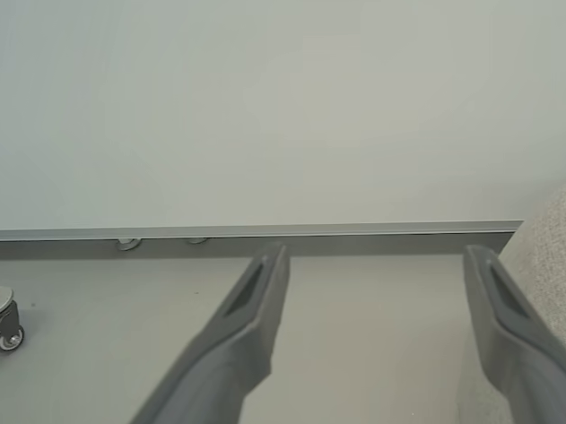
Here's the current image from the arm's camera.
Q: dist the point at x=440, y=376 to the point at x=133, y=253, in metres?
A: ~0.499 m
Q: From the camera's viewpoint, is the point at x=133, y=253 closer in than the point at x=305, y=68?
A: No
Q: I want to know how far the point at x=539, y=85 is from the camera. Use metres.
A: ~0.419 m
Q: Which lies at a shorter distance from the camera: the point at x=447, y=66 or the point at x=293, y=116?
A: The point at x=447, y=66
Q: Could you estimate how far the point at x=440, y=376 is from the camera, in metres?
A: ~0.467 m
